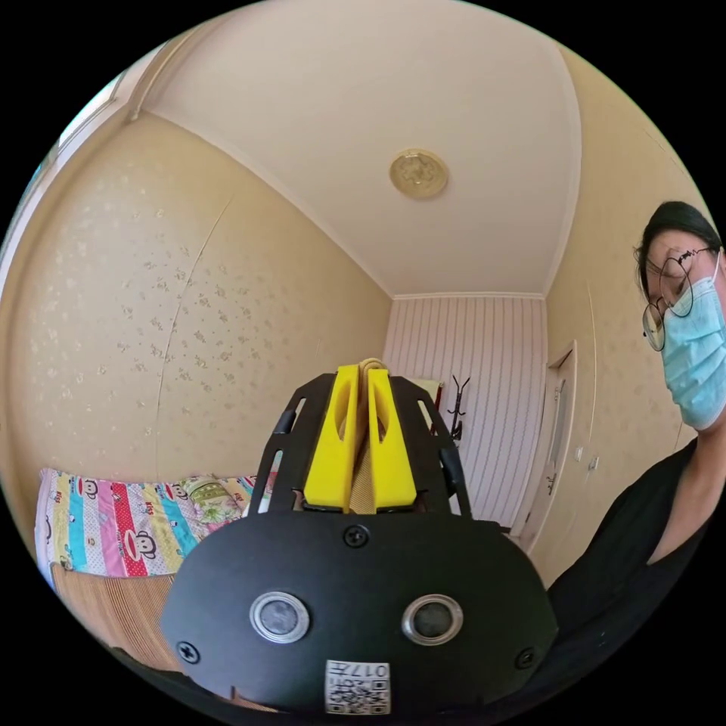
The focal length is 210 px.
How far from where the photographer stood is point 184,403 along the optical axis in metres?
1.031

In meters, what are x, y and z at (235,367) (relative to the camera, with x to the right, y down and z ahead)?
(-0.909, -0.026, 1.330)

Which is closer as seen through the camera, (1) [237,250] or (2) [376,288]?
(1) [237,250]

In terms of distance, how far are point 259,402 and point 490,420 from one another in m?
2.307

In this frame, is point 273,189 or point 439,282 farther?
point 439,282

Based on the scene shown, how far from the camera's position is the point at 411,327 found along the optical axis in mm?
2838

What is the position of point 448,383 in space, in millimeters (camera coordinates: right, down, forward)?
(980, 135, 2429)

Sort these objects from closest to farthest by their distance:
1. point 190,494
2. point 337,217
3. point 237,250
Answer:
point 190,494
point 237,250
point 337,217

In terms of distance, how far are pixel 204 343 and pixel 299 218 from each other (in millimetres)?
1366

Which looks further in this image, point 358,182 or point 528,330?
point 528,330

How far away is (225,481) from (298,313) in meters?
1.451

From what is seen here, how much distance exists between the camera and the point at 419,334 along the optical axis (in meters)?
2.759

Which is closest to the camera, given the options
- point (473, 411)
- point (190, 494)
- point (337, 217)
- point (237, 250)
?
point (190, 494)

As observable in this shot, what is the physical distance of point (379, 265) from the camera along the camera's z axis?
2.352 meters

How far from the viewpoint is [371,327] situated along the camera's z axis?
2.687 meters

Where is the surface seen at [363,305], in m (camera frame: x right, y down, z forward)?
(-0.028, -0.804, 2.510)

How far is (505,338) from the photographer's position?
2192 mm

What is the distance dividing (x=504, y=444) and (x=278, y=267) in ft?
9.237

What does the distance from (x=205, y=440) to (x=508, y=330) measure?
3.119 meters

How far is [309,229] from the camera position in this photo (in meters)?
1.717

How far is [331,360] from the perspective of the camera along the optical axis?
7.030ft

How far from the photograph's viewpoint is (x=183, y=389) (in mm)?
1027

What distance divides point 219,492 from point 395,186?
7.922 ft
